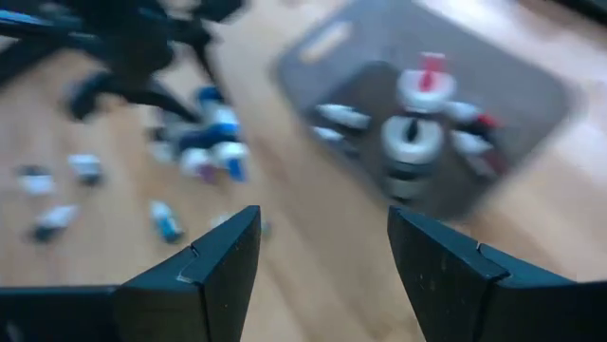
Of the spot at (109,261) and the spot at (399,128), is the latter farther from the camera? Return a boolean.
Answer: false
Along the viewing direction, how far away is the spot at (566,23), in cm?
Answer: 31.9 centimetres
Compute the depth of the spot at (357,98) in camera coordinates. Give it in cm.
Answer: 33.0 centimetres
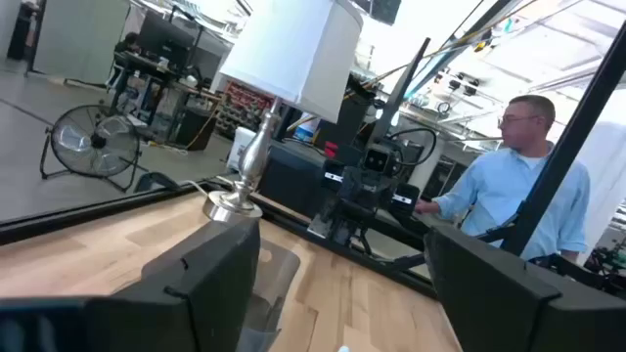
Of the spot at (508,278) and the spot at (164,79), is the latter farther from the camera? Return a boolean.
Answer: true
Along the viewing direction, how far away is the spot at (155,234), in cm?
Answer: 43.5 centimetres
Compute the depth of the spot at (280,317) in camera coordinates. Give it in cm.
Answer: 37.8 centimetres
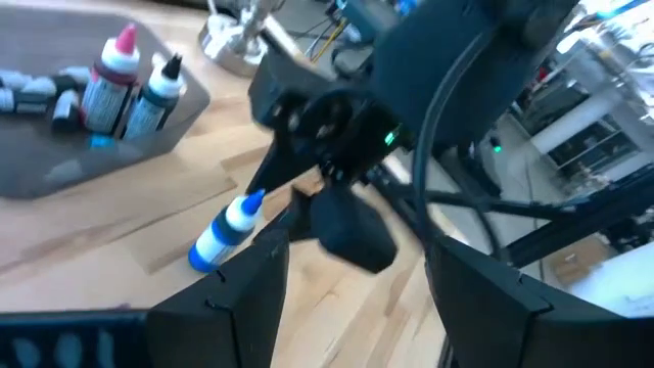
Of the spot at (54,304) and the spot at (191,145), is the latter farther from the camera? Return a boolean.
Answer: true
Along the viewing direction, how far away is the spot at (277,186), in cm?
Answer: 30.3 centimetres
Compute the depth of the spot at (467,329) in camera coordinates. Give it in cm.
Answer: 8.1 centimetres
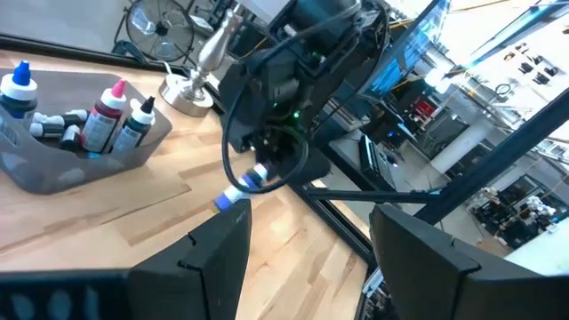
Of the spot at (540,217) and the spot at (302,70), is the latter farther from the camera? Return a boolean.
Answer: false
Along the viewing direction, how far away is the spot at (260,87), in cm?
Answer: 27.2 centimetres
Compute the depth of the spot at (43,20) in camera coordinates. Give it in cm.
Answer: 212.3 centimetres
